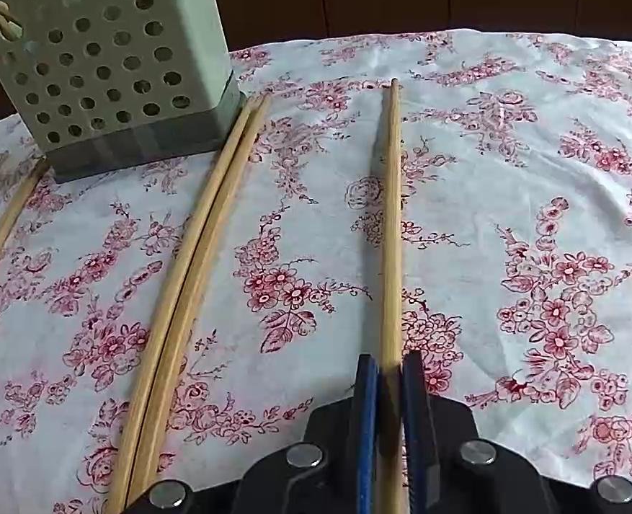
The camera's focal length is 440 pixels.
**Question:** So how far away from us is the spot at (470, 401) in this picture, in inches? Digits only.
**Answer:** 5

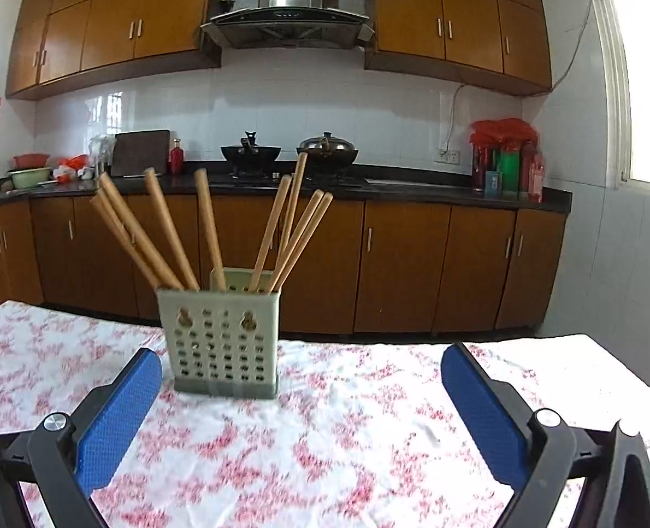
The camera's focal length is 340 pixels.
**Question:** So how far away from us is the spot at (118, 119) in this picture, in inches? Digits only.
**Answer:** 72

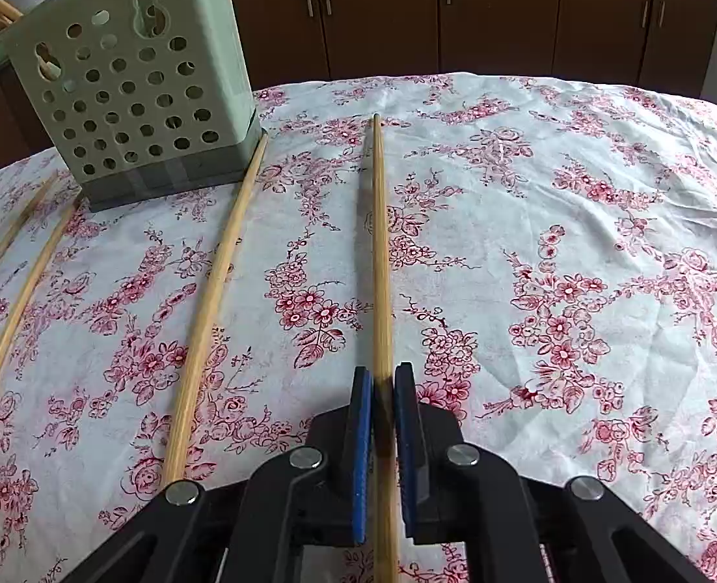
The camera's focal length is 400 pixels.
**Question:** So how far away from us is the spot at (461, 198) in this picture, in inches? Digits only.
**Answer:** 7

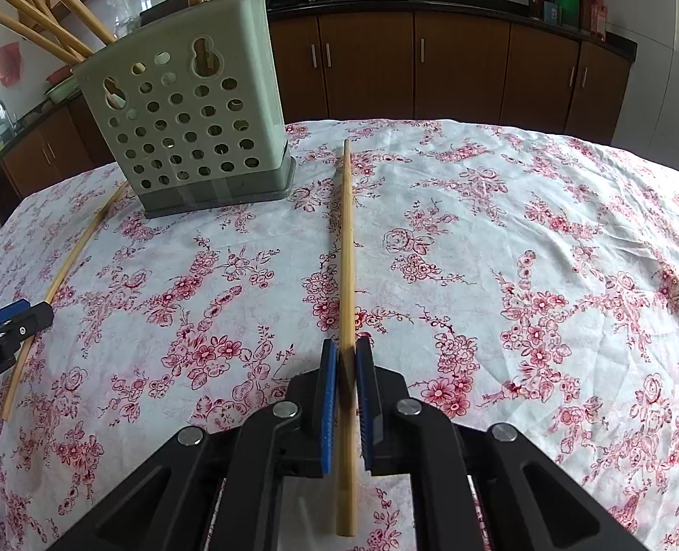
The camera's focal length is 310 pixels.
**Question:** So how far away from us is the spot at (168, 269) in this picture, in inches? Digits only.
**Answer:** 7

